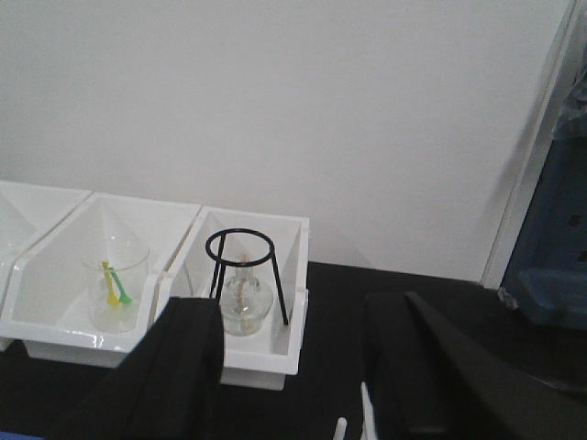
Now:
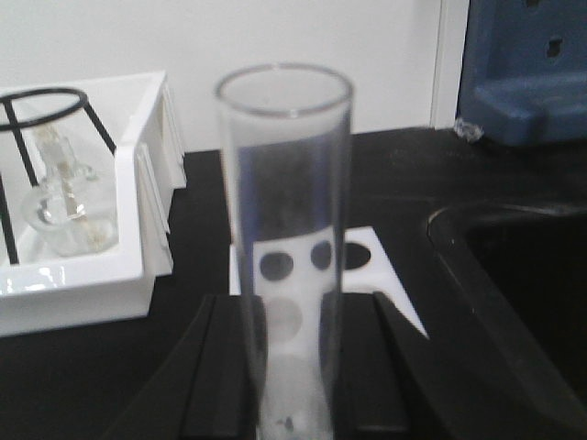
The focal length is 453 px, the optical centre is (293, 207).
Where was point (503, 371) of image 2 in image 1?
out of view
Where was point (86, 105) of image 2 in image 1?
[272, 255]
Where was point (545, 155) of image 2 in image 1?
[560, 336]
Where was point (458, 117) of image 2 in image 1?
[502, 286]
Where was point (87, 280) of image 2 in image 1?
[265, 369]
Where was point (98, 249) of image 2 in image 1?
[248, 333]
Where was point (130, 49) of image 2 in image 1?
[284, 189]
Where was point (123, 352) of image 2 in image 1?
[268, 413]
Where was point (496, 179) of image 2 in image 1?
[520, 347]
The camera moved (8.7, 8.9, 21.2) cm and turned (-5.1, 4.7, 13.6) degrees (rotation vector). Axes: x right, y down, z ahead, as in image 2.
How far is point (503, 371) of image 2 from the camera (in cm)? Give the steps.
Same point in image 1: out of view, so can't triangulate
Estimated depth ≈ 25.6 cm
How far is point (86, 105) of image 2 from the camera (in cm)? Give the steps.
Same point in image 1: (272, 255)
Lens distortion: small
With the camera's turn undone = (272, 255) rotated by (5.1, -4.7, -13.6) degrees = (242, 223)
Disparity in x = 242 - 86 = 156 px
Pixels from centre = 242 - 293 = -51 px
Depth = (focal length * move right - pixels from centre * move ahead) / disparity = (453 * 8.7 - (-51) * 21.2) / 156 = (3941.1 - (-1081.2)) / 156 = 5022.3 / 156 = 32.2 cm
